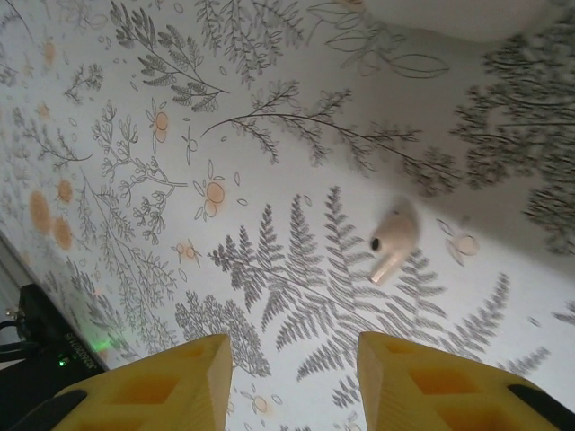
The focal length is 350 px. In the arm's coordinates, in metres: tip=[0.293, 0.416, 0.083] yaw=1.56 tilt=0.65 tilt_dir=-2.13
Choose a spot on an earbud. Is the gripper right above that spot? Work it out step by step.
Earbud: pixel (394, 241)
Spot straight below the gripper: (377, 283)
Offset right in the image ~ 0.008 m
Offset up in the image ~ 0.019 m
Image right, in the arm's axes = (cos(yaw), sin(yaw)) = (cos(1.56), sin(1.56)) = (0.011, 1.000)
Image up, in the arm's axes = (-sin(yaw), cos(yaw)) = (-1.000, 0.011)
Move = offset right * image right + offset up * image up = 0.008 * (0.011, 1.000) + 0.019 * (-1.000, 0.011) = (-0.019, 0.008) m
Goal = tip + move = (0.293, 0.416) + (-0.019, 0.008) = (0.274, 0.424) m
Distance to move = sqrt((-0.019)**2 + 0.008**2) = 0.021 m
Lined up (within 0.02 m)? 0.021 >= 0.02, so no
